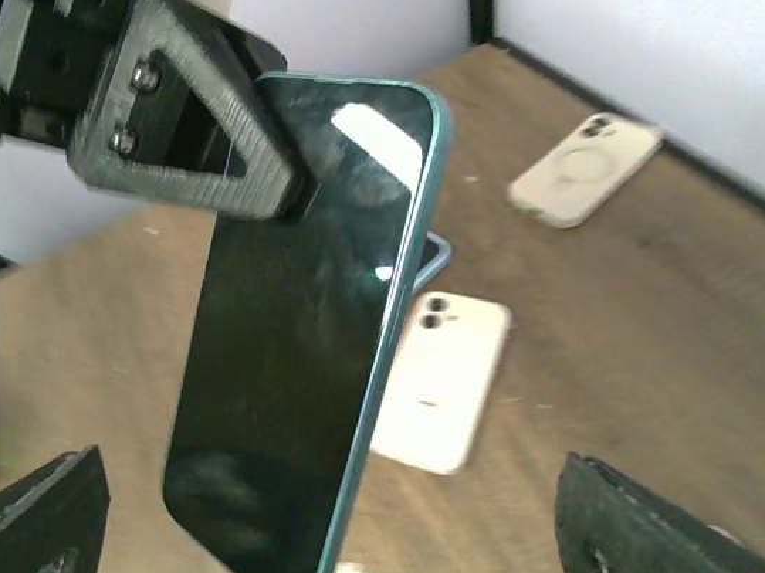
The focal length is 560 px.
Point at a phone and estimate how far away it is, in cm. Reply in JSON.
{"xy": [305, 291], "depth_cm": 15.0}
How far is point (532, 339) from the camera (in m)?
0.451
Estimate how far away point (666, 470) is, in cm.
36.8
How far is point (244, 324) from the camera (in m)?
0.164
